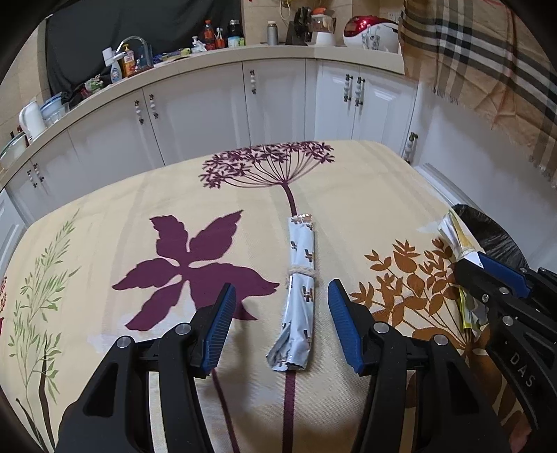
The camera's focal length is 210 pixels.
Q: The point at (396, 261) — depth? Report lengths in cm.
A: Maybe 14.5 cm.
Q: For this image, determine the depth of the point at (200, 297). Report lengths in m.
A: That's 0.133 m.
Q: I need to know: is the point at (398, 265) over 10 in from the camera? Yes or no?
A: no
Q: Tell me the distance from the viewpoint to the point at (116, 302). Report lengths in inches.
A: The camera is 4.9 in from the point at (116, 302).
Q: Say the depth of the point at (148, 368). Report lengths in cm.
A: Looks like 6.2 cm.
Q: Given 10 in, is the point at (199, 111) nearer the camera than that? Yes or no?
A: no
